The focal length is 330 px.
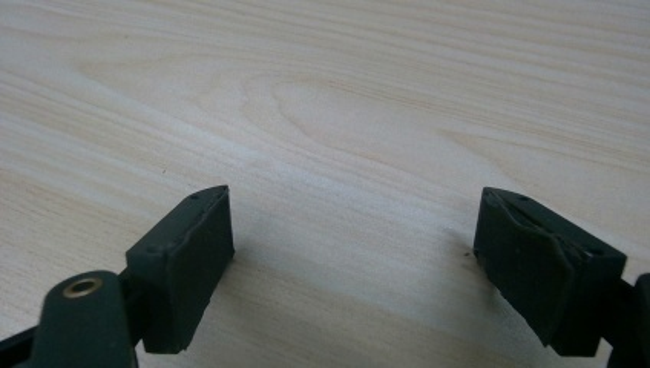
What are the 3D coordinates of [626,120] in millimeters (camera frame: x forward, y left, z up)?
(133, -121, 25)

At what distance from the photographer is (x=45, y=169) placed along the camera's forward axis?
4.76 inches

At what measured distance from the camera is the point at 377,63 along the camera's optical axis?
0.15 metres

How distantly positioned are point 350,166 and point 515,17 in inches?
4.74

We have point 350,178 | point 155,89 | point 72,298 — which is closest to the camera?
point 72,298

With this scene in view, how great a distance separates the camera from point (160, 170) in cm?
12.1

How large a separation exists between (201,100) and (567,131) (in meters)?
0.15

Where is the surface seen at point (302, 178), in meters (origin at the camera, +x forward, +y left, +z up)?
(0.119, 0.008, 0.002)

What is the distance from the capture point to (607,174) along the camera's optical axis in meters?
0.12

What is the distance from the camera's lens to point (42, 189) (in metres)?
0.12

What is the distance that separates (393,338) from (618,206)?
0.302 ft

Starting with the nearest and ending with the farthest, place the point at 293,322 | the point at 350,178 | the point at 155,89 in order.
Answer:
the point at 293,322
the point at 350,178
the point at 155,89

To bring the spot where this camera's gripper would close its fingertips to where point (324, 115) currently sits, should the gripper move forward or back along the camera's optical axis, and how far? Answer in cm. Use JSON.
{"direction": "forward", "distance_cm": 2.1}

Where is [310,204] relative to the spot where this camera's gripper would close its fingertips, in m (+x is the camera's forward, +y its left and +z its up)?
(0.002, 0.014, -0.001)

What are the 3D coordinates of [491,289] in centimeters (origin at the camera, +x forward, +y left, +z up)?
(10.1, -5.1, -3.2)

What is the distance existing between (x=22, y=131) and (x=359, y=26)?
0.487 ft

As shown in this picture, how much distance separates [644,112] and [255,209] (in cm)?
15.9

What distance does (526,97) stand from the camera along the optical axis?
0.14 m

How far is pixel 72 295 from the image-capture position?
0.06 metres

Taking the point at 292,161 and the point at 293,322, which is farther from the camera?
the point at 292,161

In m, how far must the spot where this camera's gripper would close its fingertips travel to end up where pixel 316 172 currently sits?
0.02

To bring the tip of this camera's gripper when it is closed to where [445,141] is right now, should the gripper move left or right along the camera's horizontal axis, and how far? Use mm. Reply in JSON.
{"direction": "right", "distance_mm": 37}

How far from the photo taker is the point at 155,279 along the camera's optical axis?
0.197 ft

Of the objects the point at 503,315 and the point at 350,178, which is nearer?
the point at 503,315

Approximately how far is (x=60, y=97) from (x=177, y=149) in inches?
2.37

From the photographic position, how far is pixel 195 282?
0.07m
